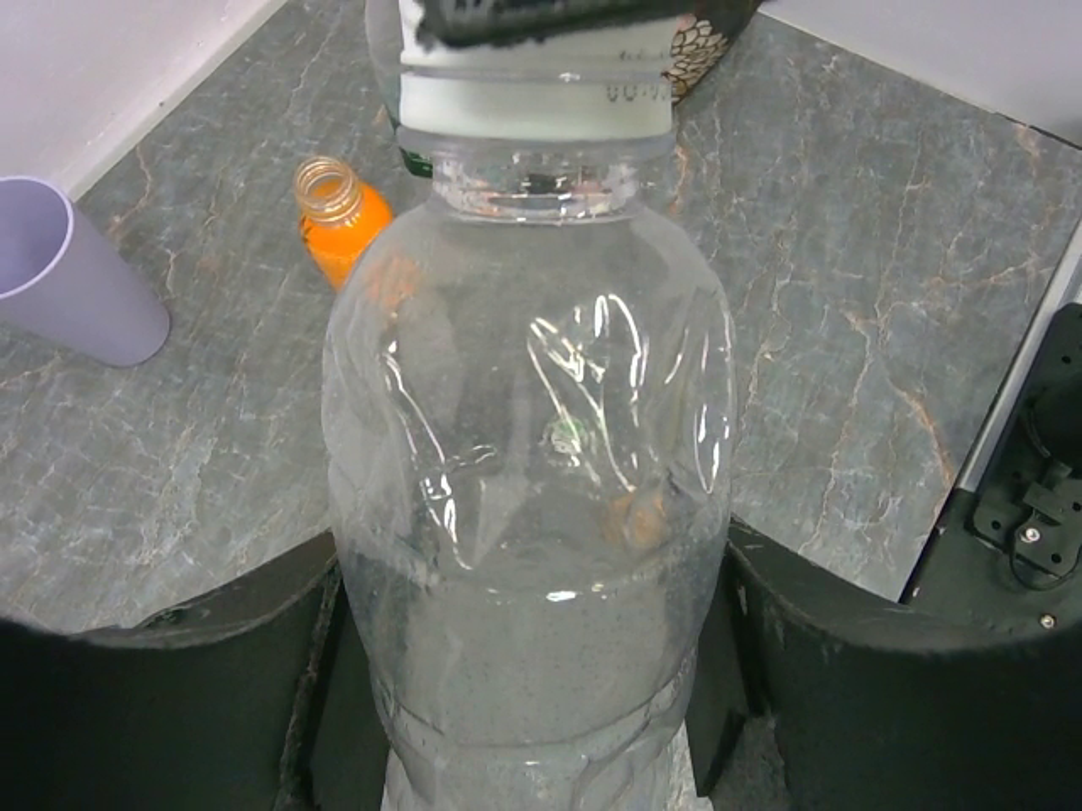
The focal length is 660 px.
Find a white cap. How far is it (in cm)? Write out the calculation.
Location: (584, 85)
Edges: (403, 65), (668, 84)
Apparent span = √((668 − 403)² + (84 − 65)²) = 266 px
True span ≈ 2.7 cm
Distance from the camera = focal length × true span ÷ apparent span = 660 × 2.7 ÷ 266 = 6.7 cm
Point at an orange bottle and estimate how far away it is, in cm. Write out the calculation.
Location: (344, 212)
Edges: (307, 242), (360, 181)
Apparent span = √((360 − 307)² + (242 − 181)²) = 81 px
True span ≈ 5.5 cm
Distance from the camera = focal length × true span ÷ apparent span = 660 × 5.5 ÷ 81 = 44.8 cm
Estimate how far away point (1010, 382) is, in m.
0.47
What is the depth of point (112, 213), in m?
0.55
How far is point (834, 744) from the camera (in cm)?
6.2
